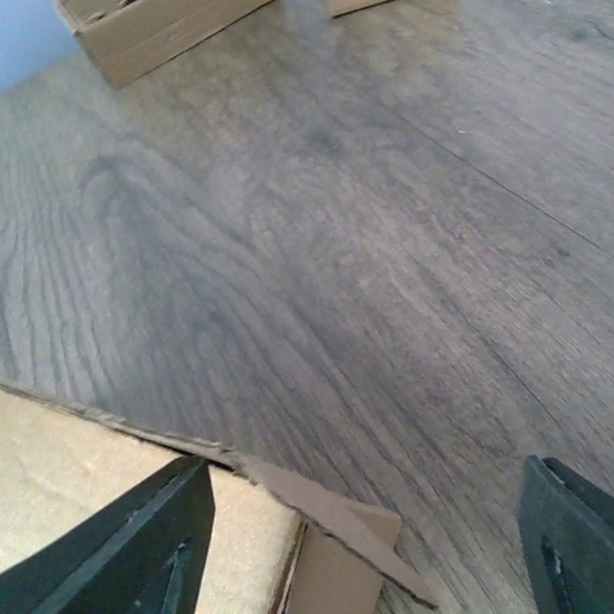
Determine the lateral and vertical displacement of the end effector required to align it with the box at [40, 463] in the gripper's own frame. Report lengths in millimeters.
left: 91 millimeters, down: 28 millimeters
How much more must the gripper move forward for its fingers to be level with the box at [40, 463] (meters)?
0.03 meters
